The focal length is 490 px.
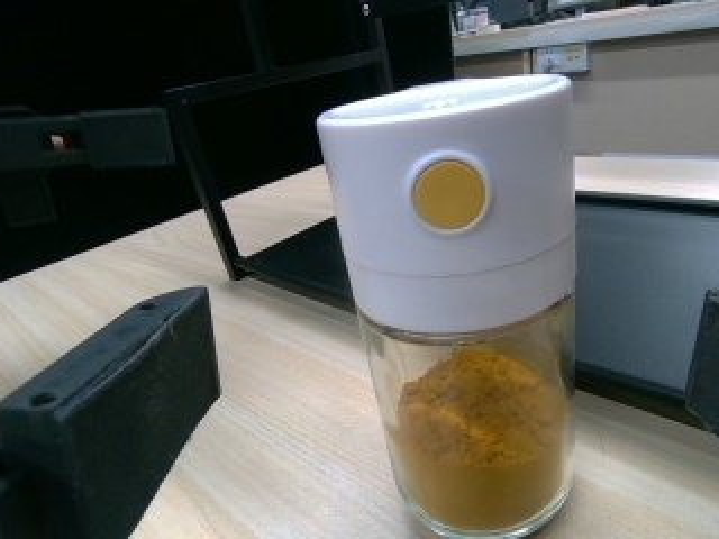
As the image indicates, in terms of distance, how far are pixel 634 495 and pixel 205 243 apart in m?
0.42

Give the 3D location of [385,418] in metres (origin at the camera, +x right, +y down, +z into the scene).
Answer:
(0.008, 0.046, 0.150)

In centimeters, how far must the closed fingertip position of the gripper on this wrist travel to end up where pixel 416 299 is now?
0.6

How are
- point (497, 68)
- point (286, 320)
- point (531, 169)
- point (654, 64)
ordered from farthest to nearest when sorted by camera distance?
1. point (497, 68)
2. point (654, 64)
3. point (286, 320)
4. point (531, 169)

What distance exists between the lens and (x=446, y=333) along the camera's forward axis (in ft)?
0.38

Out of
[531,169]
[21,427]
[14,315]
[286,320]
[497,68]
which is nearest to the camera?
[21,427]

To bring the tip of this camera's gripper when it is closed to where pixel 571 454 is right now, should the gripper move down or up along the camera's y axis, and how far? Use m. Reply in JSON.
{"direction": "down", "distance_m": 0.054}

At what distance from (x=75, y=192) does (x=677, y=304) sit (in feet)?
3.97

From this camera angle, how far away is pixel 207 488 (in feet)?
0.66

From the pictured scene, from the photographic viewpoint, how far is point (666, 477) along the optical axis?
16.0 cm

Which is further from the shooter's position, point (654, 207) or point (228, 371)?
point (654, 207)

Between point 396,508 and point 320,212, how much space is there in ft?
1.21

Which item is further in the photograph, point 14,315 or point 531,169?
point 14,315

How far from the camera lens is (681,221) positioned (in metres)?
0.32

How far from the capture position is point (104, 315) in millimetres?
379

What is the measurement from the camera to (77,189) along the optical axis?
1.14 metres

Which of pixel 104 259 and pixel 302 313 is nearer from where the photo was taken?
pixel 302 313

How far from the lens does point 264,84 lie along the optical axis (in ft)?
1.15

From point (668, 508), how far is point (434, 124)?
0.15 meters

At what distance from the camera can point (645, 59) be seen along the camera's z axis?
4.586 ft

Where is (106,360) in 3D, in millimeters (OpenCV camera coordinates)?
(-35, 13, 72)

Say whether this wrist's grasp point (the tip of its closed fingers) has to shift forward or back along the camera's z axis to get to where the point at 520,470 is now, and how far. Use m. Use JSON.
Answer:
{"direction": "forward", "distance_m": 0.025}

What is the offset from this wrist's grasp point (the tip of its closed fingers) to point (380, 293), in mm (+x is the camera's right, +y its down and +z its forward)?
(-14, -1, 8)

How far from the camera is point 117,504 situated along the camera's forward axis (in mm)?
71

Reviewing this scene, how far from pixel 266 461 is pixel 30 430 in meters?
0.16

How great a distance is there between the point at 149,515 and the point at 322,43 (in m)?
1.45

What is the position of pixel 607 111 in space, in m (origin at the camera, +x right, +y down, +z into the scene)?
(0.820, -0.524, 1.540)
